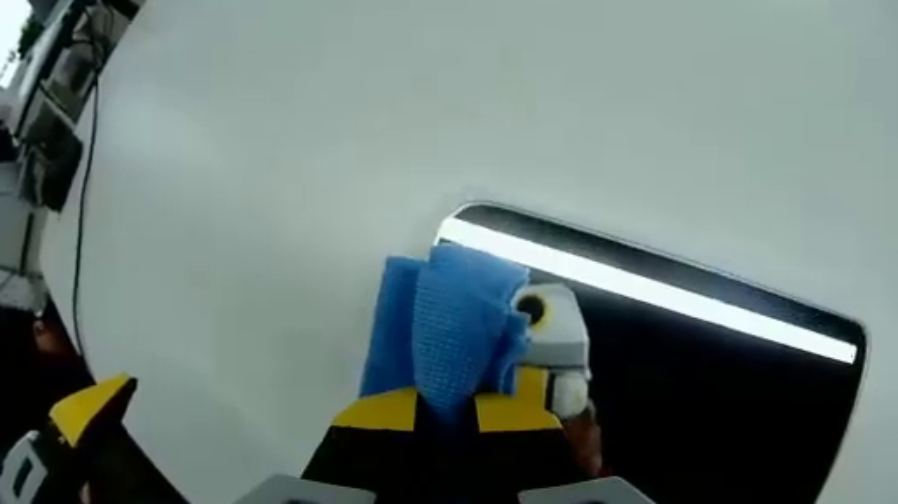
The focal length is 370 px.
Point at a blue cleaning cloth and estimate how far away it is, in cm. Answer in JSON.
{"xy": [447, 332], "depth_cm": 10.2}
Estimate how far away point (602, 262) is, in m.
0.124
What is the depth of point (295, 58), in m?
0.199
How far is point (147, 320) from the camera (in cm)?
18.9
